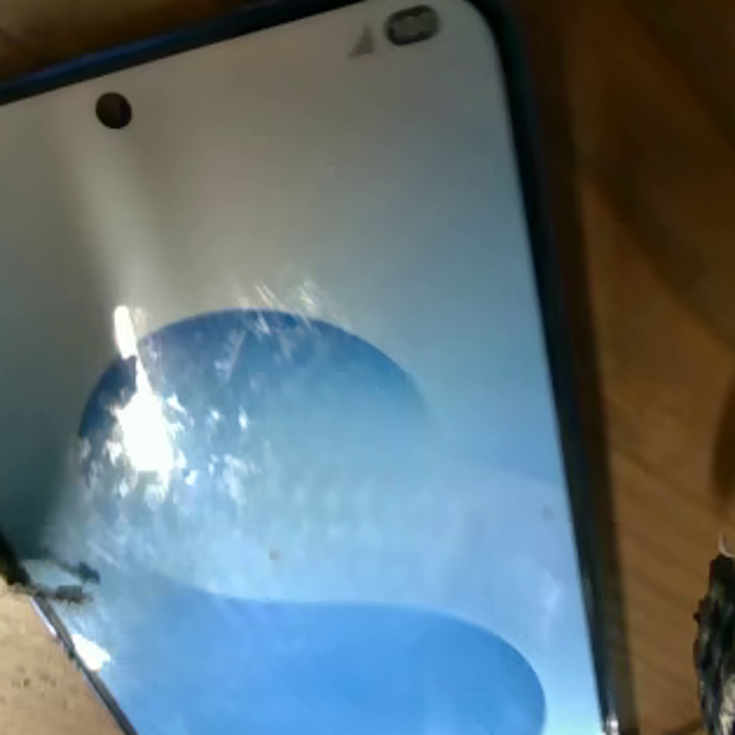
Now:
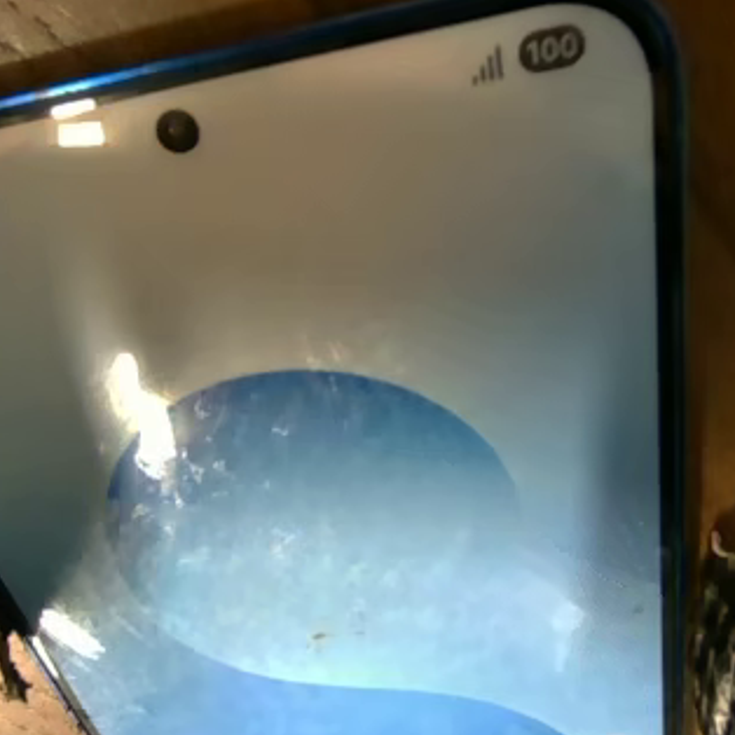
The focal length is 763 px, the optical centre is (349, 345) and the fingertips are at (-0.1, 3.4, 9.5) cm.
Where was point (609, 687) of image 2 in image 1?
[532, 589]
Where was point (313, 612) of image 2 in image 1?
[267, 533]
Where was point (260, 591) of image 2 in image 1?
[219, 516]
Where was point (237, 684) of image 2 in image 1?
[207, 605]
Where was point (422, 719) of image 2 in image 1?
[372, 627]
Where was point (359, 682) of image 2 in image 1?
[314, 597]
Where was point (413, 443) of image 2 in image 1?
[337, 371]
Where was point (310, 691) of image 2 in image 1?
[271, 608]
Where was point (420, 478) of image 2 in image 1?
[349, 403]
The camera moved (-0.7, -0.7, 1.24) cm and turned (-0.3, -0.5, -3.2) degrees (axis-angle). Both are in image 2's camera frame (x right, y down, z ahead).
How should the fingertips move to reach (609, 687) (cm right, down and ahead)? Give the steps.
Same point in image 1: (532, 589)
Lens distortion: small
With the camera's turn undone = (532, 589) rotated by (0.3, 0.5, 3.2) degrees = (525, 595)
Parallax in y = 595 - 687 = -92 px
Pixels from centre = 595 - 345 = 250 px
Depth = (focal length * move down - pixels from centre * move ahead) / parallax = (763 * (-0.7) - 250 * 1.24) / (-92) = (-534.1 - 310) / (-92) = -844.1 / (-92) = 9.2 cm
Right of the camera = (x - centre x) * depth / focal length = (609 - 349) * 9.2 / 763 = 3.1 cm
Down from the camera = (y - centre y) * depth / focal length = (687 - 345) * 9.2 / 763 = 4.1 cm
From the fingertips = (right, down, depth) - fingertips = (3.1, 4.1, 9.2) - (-0.1, 3.4, 9.5) = (3.2, 0.7, -0.3) cm
Between the fingers? maybe
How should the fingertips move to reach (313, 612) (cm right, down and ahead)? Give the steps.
Same point in image 1: (267, 533)
Lens distortion: small
With the camera's turn undone = (267, 533) rotated by (0.3, 0.5, 3.2) degrees = (264, 524)
Parallax in y = 524 - 612 = -88 px
Pixels from centre = 524 - 345 = 179 px
Depth = (focal length * move down - pixels from centre * move ahead) / parallax = (763 * (-0.7) - 179 * 1.24) / (-88) = (-534.1 - 221.96) / (-88) = -756.06 / (-88) = 8.6 cm
Right of the camera = (x - centre x) * depth / focal length = (313 - 349) * 8.6 / 763 = -0.4 cm
Down from the camera = (y - centre y) * depth / focal length = (612 - 345) * 8.6 / 763 = 3.0 cm
From the fingertips = (right, down, depth) - fingertips = (-0.4, 3.0, 8.6) - (-0.1, 3.4, 9.5) = (-0.3, -0.4, -0.9) cm
Between the fingers? yes
